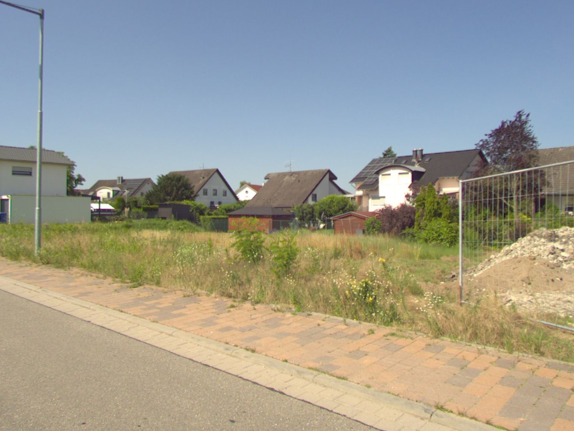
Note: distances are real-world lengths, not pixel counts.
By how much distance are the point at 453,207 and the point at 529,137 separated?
33.6ft

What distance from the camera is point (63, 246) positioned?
38.2 ft

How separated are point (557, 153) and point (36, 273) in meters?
54.2

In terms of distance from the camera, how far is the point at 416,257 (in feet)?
80.8

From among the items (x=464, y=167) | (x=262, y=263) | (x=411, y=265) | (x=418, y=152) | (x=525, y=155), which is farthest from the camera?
(x=418, y=152)

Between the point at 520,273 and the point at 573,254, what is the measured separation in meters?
3.87

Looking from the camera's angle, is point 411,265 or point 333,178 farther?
point 333,178

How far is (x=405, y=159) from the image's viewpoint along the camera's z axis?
63.5m

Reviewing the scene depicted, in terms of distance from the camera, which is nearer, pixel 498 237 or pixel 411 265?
pixel 411 265

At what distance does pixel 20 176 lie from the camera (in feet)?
132

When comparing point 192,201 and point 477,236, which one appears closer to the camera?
point 477,236

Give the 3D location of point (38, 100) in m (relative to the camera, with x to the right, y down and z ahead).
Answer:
(-6.55, -2.94, 11.53)

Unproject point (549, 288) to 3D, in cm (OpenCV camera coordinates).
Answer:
(503, 134, 894)

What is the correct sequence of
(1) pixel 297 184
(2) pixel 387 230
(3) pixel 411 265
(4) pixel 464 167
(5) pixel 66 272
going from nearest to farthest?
(5) pixel 66 272 < (3) pixel 411 265 < (2) pixel 387 230 < (4) pixel 464 167 < (1) pixel 297 184

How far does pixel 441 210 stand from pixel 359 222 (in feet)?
24.9

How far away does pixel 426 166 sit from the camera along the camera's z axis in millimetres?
59050

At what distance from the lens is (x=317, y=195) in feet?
230

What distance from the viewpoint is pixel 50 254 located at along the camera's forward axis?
1080cm

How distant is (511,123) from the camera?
30904 millimetres

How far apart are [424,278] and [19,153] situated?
4118 centimetres

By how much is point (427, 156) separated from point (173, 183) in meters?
38.4

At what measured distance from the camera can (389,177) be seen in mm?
58659

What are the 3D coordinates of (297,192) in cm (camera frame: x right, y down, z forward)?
(167, -346, 7060)
